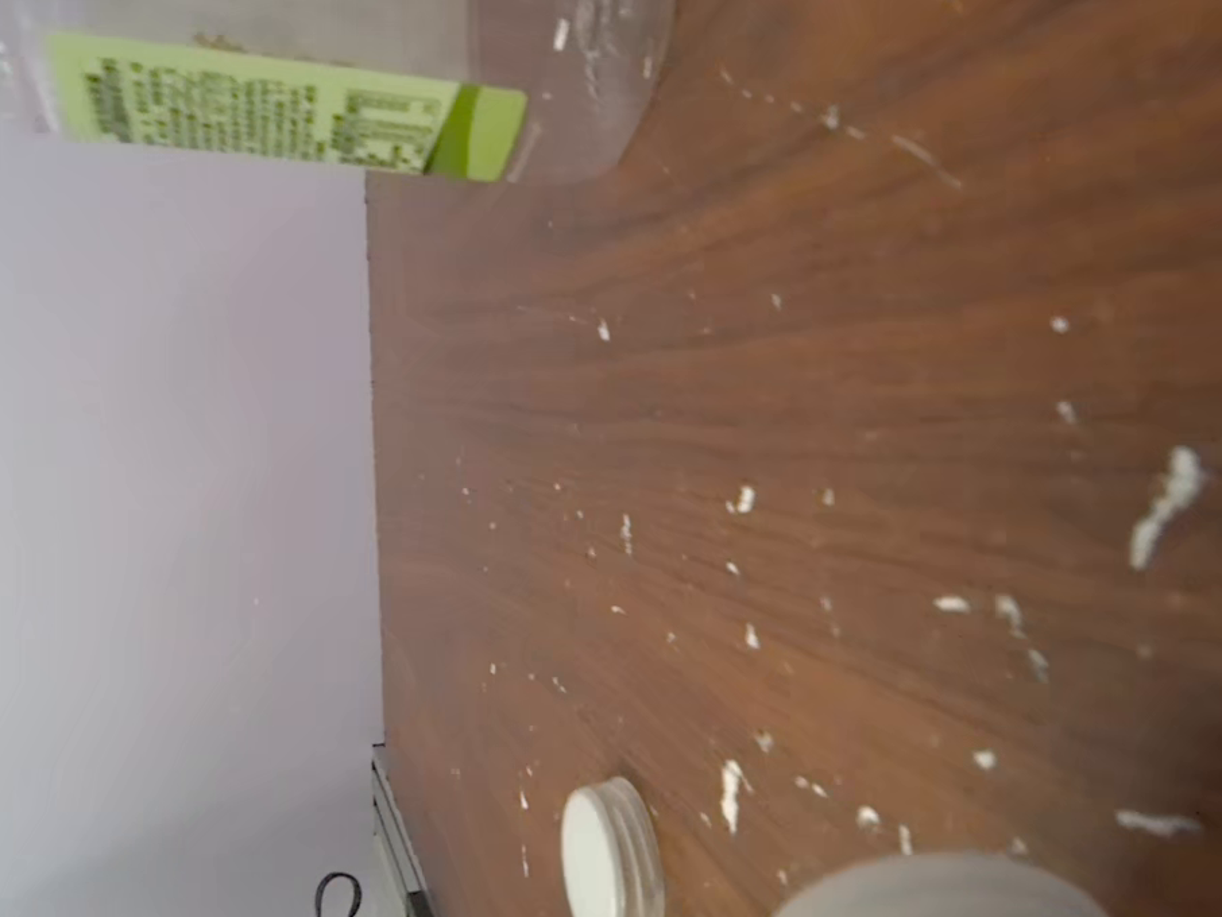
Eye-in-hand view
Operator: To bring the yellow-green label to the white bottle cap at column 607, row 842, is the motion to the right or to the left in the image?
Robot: right
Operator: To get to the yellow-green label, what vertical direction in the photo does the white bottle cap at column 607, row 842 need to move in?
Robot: up
